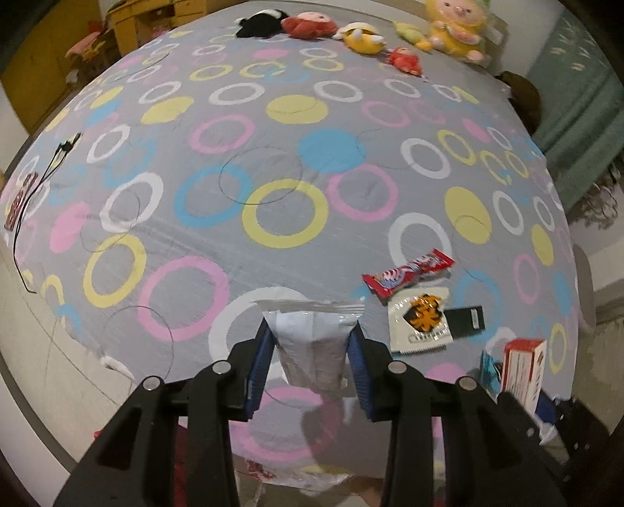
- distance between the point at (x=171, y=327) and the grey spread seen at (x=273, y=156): 26.7 cm.
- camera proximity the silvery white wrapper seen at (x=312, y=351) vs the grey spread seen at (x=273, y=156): The silvery white wrapper.
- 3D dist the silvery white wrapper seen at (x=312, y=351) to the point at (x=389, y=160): 34.5 cm.
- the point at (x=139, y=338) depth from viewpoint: 21.2 cm.
